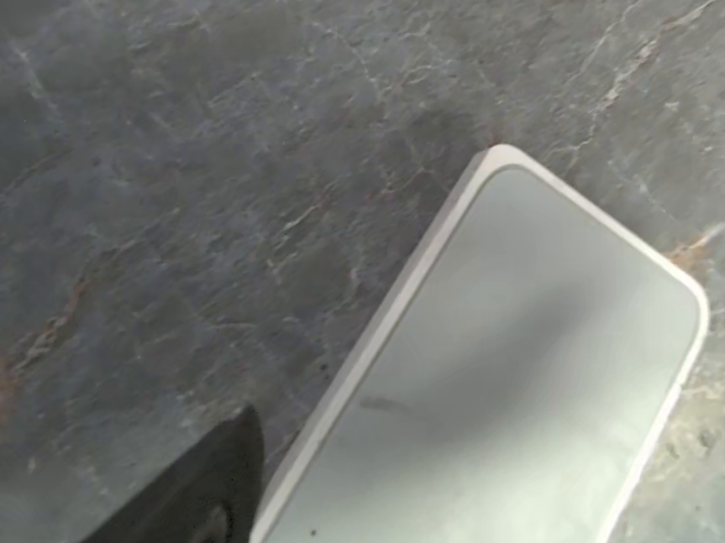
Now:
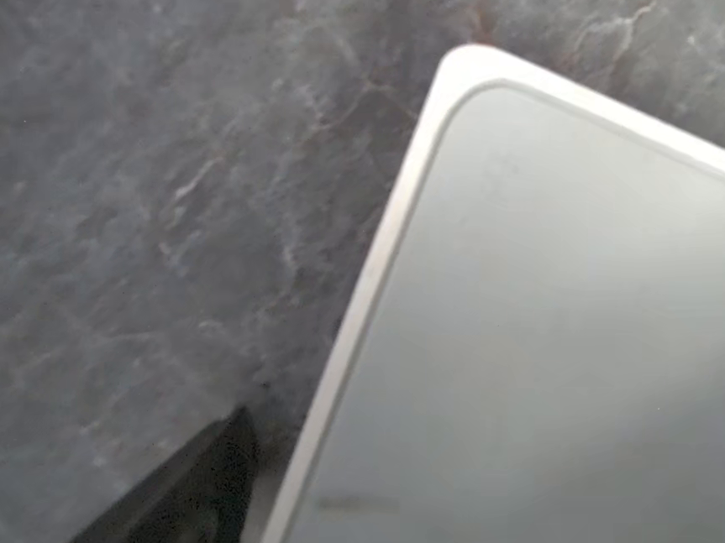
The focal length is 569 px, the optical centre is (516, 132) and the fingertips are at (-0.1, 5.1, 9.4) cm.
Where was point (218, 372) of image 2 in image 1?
[290, 355]
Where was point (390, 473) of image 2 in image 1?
[410, 390]
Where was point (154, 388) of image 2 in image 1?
[241, 365]
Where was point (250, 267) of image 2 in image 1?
[327, 280]
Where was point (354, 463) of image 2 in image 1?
[388, 381]
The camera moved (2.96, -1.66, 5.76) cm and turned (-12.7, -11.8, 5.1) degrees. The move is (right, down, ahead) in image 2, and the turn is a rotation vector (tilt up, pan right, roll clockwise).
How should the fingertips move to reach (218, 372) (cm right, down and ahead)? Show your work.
In image 1: (290, 355)
Lens distortion: small
Corrected for the turn = (290, 355) rotated by (12.7, 11.8, -5.1) degrees = (439, 223)
Parallax in x = 439 - 218 = 221 px
Pixels from centre = 439 - 516 = -77 px
Depth = (focal length * move right - pixels from centre * move ahead) / parallax = (569 * 2.96 - (-77) * 5.76) / 221 = (1684.24 - (-443.52)) / 221 = 2127.76 / 221 = 9.6 cm
Right of the camera ~ -5.1 cm
Down from the camera ~ 3.8 cm
Offset = (right, down, depth) - fingertips = (-5.1, 3.8, 9.6) - (-0.1, 5.1, 9.4) = (-5.0, -1.3, 0.2) cm
Between the fingers? maybe
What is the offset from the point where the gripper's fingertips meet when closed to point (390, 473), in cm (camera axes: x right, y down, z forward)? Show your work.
In image 1: (410, 390)
Lens distortion: small
Corrected for the turn = (410, 390) rotated by (12.7, 11.8, -5.1) degrees = (548, 250)
Parallax in y = 250 - 473 = -223 px
Pixels from centre = 250 - 132 = 118 px
Depth = (focal length * move down - pixels from centre * move ahead) / parallax = (569 * (-1.66) - 118 * 5.76) / (-223) = (-944.54 - 679.68) / (-223) = -1624.22 / (-223) = 7.3 cm
Right of the camera ~ -1.6 cm
Down from the camera ~ 4.1 cm
Offset = (right, down, depth) - fingertips = (-1.6, 4.1, 7.3) - (-0.1, 5.1, 9.4) = (-1.5, -1.0, -2.1) cm
Between the fingers? no
